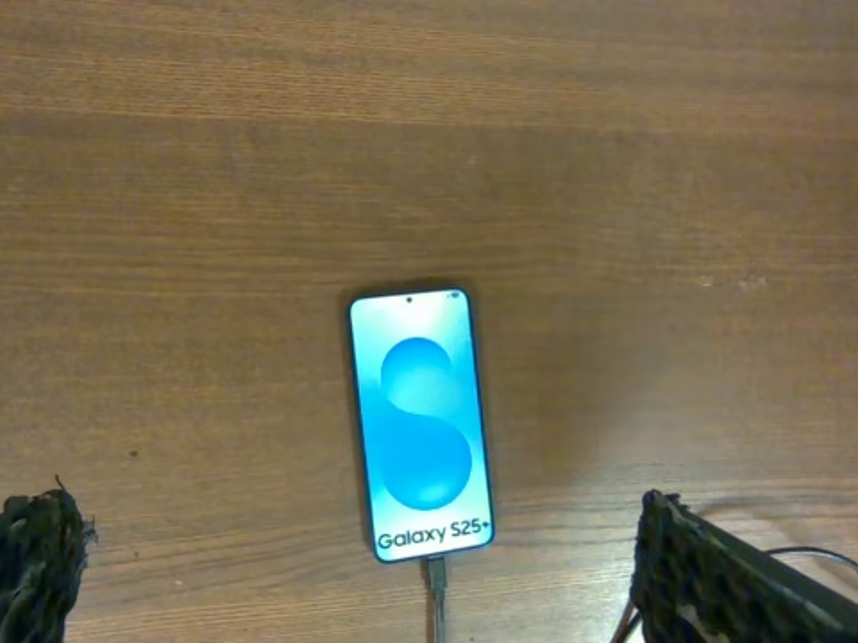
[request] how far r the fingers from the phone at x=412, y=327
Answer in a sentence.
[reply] Measured at the fingertips, my distance to the phone is 25.5cm.
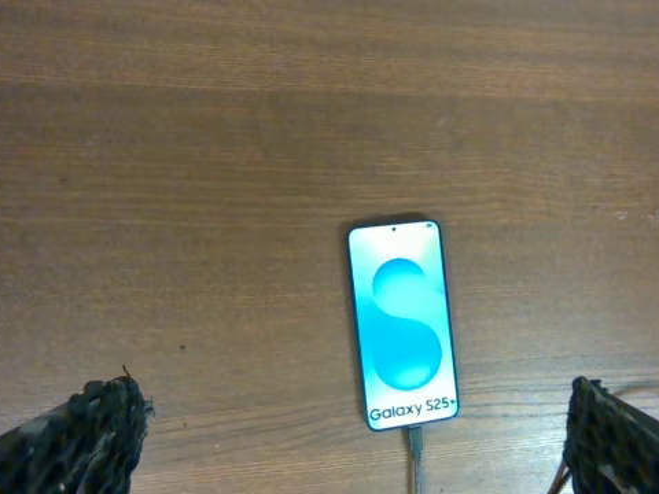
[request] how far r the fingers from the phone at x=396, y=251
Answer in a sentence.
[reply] Measured at the fingertips, my distance to the phone is 25.5cm.
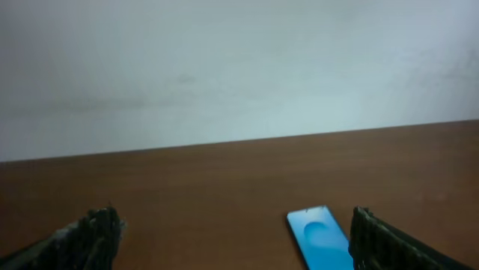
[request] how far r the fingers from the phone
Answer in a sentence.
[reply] Measured at the fingertips, my distance to the phone is 32.2cm.
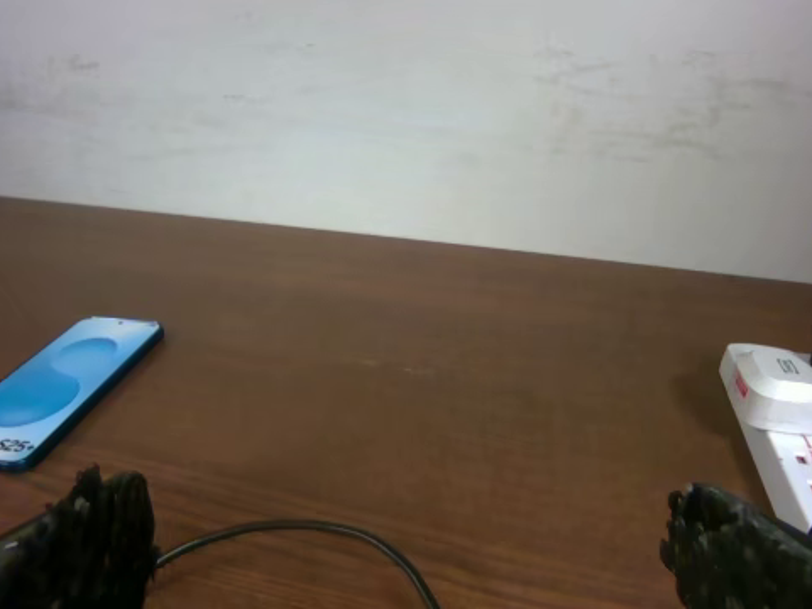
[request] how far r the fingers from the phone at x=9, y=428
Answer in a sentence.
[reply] Measured at the fingertips, my distance to the phone is 35.4cm.
